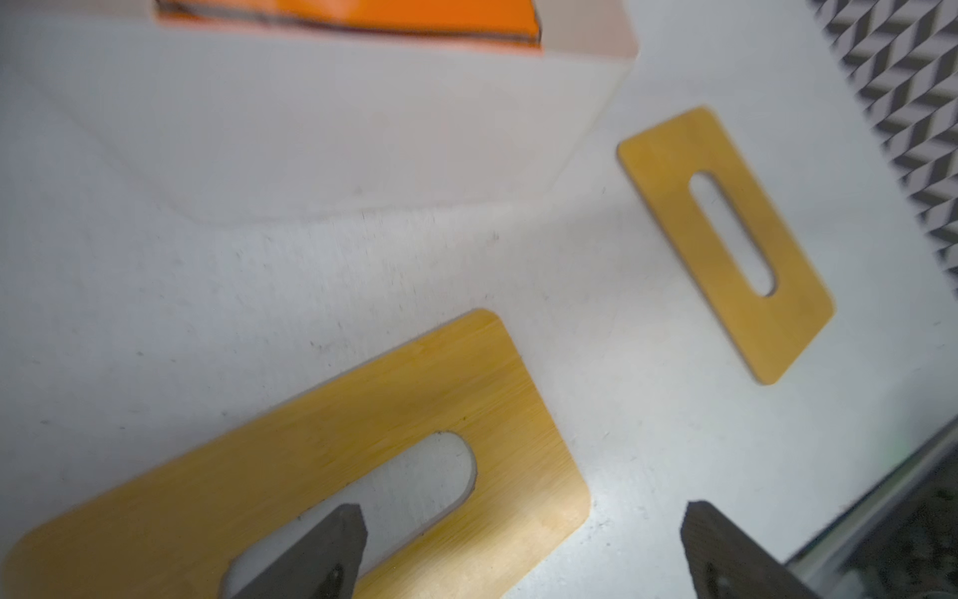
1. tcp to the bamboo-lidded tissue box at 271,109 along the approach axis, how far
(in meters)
0.075
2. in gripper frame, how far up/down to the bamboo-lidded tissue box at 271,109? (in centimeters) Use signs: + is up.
9.8
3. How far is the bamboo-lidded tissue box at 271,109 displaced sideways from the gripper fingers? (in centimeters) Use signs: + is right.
-8.4
